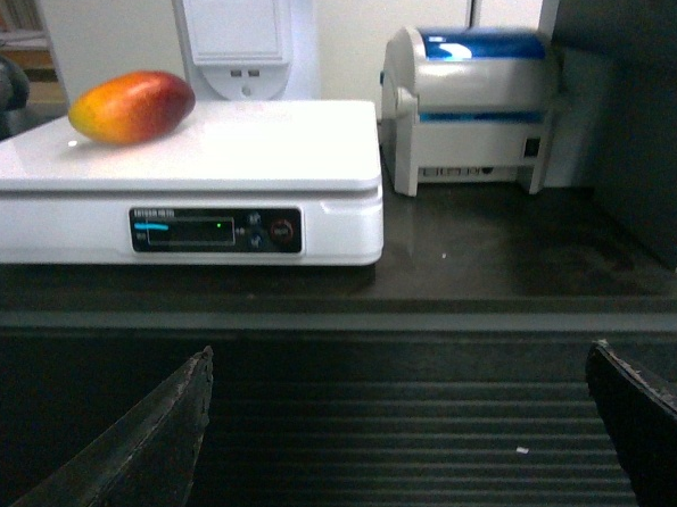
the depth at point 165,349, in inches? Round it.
~15 in

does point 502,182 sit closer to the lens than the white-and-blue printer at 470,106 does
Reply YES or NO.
NO

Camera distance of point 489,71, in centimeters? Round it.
~46 cm

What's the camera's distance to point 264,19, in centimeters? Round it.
~58 cm

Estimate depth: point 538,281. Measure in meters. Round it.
~0.37 m

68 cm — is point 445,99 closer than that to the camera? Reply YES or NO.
YES

